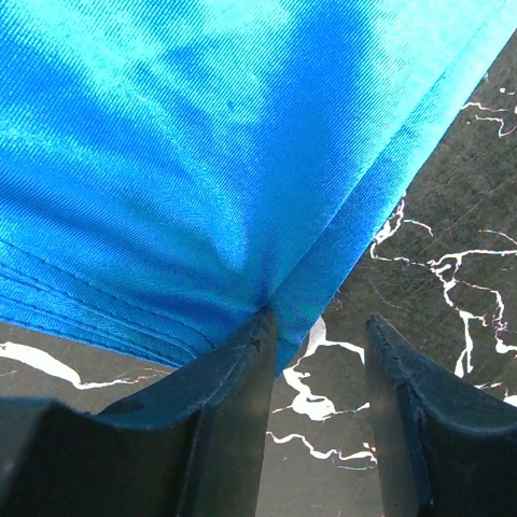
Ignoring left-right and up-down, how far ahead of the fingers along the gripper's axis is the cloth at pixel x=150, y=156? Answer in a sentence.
Measured along the approach axis, the fingertips are short of the cloth at pixel x=150, y=156 by 7 millimetres.
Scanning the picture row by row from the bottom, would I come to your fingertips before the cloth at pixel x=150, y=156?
Yep.
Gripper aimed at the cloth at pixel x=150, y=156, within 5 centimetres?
nope
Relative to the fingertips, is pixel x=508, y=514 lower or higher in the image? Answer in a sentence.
Pixel x=508, y=514 is lower in the image.
